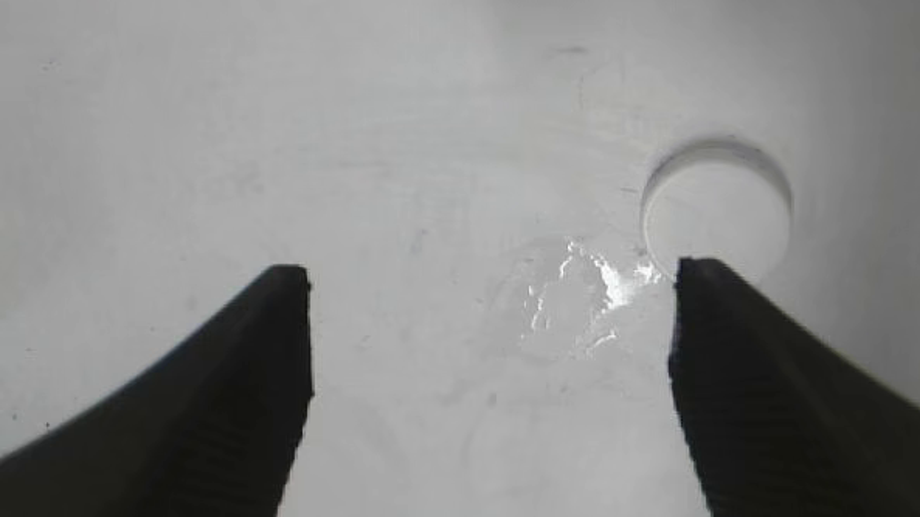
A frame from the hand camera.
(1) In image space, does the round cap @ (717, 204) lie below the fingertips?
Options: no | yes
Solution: no
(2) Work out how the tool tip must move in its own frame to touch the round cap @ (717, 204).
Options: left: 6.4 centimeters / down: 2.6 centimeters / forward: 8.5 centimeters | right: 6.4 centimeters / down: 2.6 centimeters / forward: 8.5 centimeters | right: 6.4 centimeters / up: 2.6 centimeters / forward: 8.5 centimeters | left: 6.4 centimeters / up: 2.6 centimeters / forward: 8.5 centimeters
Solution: right: 6.4 centimeters / down: 2.6 centimeters / forward: 8.5 centimeters
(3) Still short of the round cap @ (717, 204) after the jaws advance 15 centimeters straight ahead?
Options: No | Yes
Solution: No
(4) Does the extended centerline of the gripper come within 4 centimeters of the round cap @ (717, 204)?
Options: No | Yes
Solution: No
